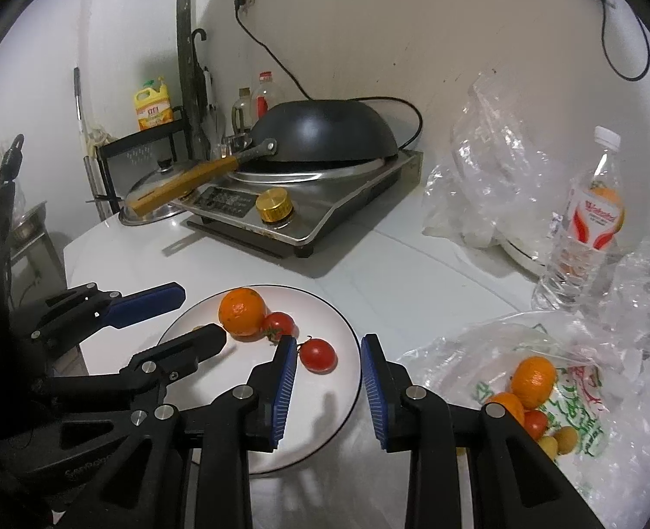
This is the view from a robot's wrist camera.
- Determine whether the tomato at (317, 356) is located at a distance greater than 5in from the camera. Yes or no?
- yes
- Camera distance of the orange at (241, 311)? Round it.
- About 8in.
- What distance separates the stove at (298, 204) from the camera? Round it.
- The stove at (298, 204) sits about 12in away.
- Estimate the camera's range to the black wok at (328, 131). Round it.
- Its depth is about 15in.
